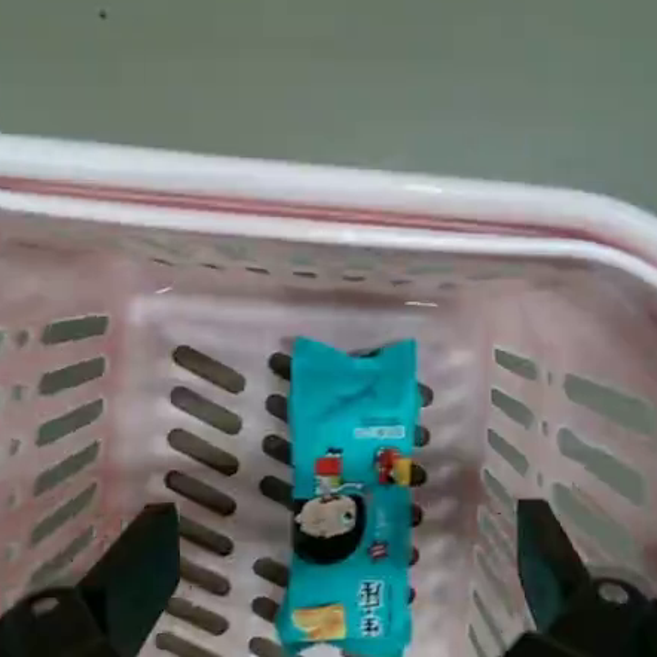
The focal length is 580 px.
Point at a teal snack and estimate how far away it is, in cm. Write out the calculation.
Pixel: (354, 405)
Opposite edges: (293, 494), (411, 499)
Span in pixels = √((411 - 293)² + (499 - 494)²) = 118 px
Real span ≈ 4.5 cm
Depth = focal length × real span / span in pixels = 580 × 4.5 / 118 = 22.1 cm
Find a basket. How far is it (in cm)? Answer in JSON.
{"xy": [106, 296], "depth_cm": 21.8}
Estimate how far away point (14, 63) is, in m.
0.236
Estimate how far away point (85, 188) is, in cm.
9.6
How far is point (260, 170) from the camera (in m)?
0.097
